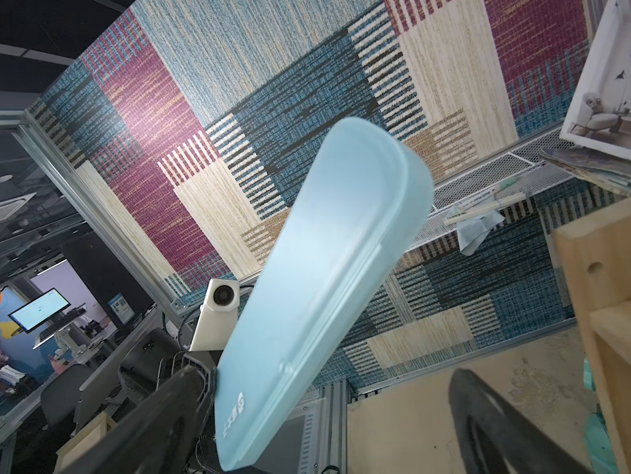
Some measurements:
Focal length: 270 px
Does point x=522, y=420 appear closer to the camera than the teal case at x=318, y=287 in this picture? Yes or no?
Yes

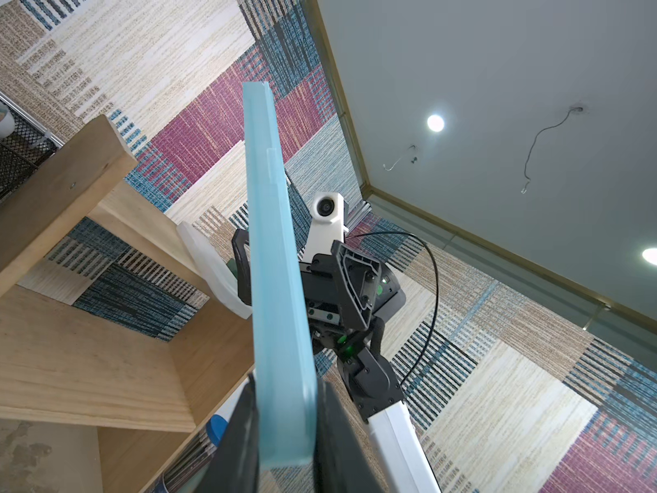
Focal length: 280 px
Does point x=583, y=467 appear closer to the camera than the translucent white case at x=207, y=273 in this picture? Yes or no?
No

